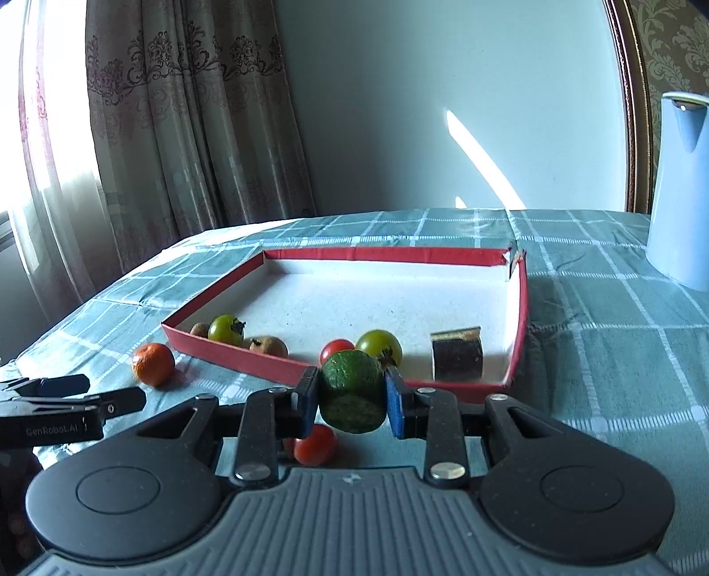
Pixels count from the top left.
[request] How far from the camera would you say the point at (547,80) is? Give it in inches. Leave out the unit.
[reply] 27.0
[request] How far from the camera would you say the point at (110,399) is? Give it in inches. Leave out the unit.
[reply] 6.6
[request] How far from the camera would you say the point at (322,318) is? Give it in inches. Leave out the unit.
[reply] 12.6
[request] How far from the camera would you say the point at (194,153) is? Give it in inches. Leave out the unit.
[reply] 36.3
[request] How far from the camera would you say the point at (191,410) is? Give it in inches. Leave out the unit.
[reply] 3.1
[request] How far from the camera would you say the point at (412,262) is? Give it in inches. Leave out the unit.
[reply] 14.0
